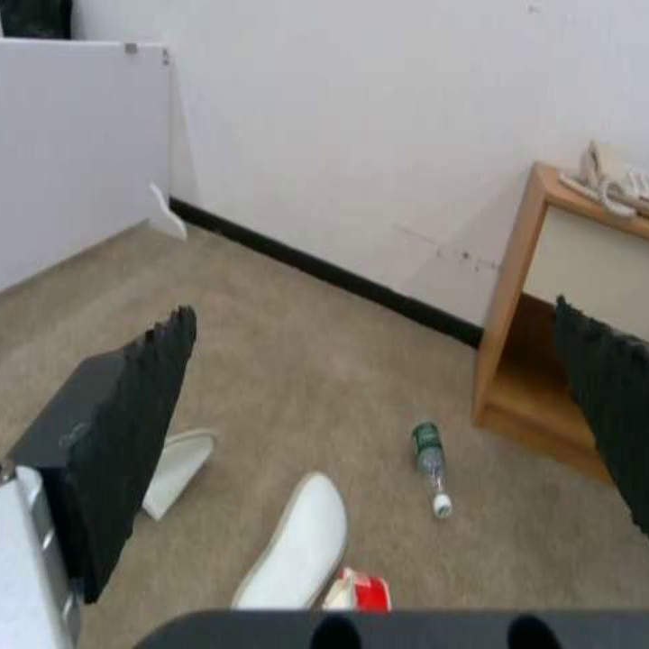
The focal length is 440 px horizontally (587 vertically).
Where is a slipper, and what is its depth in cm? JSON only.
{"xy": [295, 541], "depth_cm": 67.1}
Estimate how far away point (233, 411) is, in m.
0.911
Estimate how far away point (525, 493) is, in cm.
92.1
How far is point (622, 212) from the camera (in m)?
0.806
